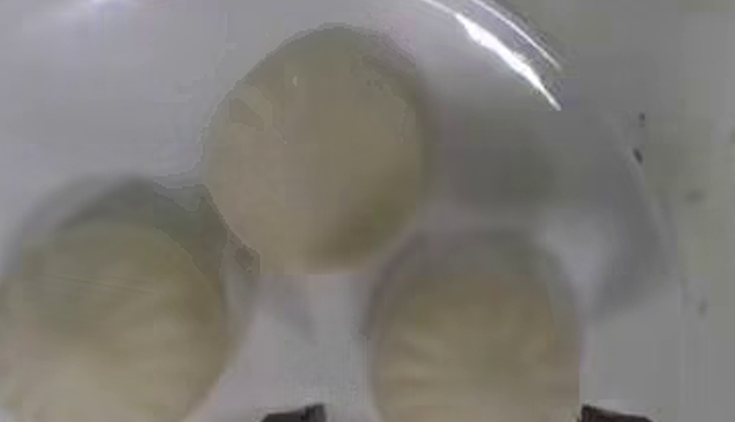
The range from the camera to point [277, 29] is 25 centimeters.
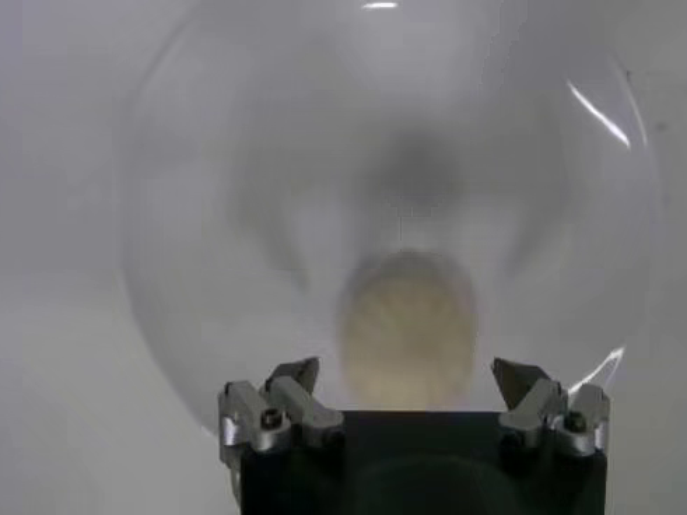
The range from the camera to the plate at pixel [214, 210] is 27 centimeters.
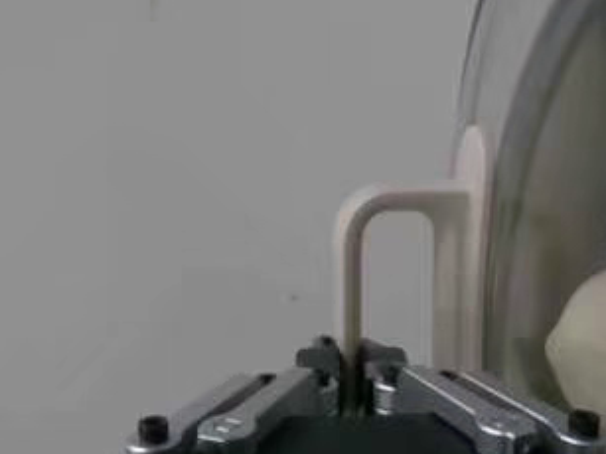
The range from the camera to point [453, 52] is 52 centimeters.
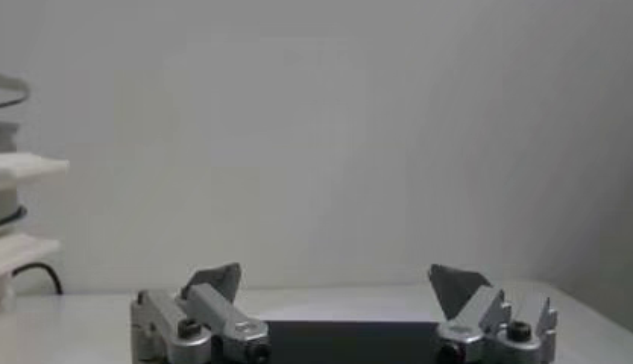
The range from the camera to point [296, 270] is 68 centimeters.
